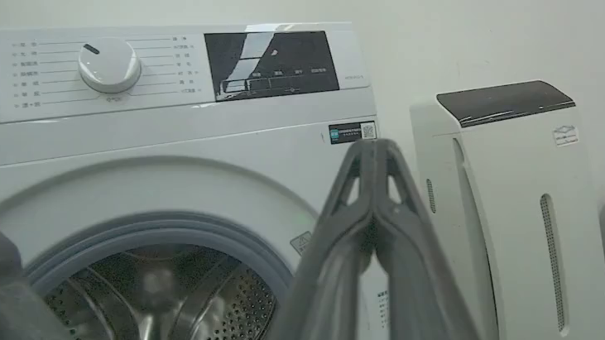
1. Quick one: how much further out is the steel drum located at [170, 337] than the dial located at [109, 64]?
40 centimetres
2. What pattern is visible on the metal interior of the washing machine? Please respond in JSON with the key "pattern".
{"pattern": "many small dark holes"}
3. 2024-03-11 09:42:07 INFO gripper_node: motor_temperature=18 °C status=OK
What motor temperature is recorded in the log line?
The recorded motor temperature is 18 °C.
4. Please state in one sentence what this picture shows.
The picture shows a white front-loading washing machine beside another white appliance with a dark top, with a grey gripper in the foreground.
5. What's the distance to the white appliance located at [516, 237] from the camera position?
79 centimetres
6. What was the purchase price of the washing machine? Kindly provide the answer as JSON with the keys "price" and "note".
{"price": null, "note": "The purchase price cannot be determined from the photo."}
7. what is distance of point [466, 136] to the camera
77 centimetres
